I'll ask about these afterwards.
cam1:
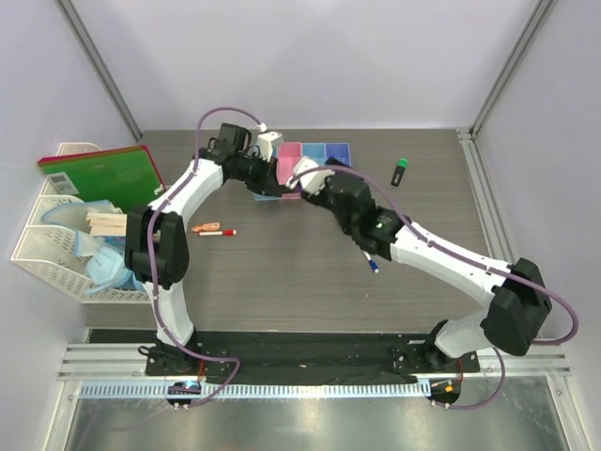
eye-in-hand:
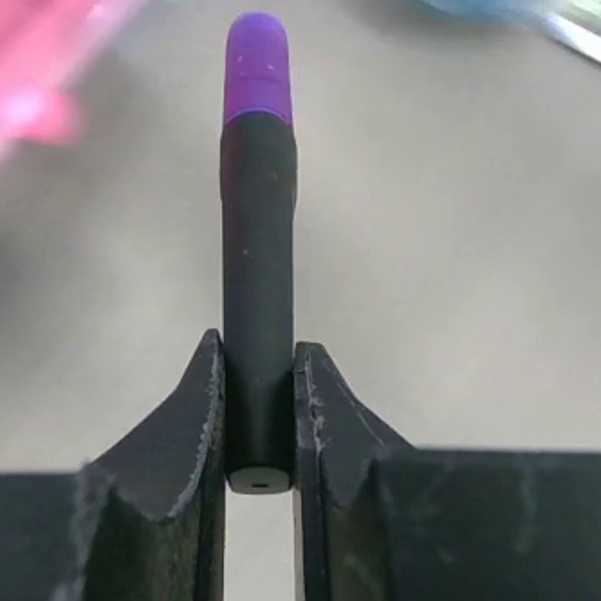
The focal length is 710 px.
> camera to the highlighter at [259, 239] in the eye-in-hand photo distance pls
Roughly 132 millimeters
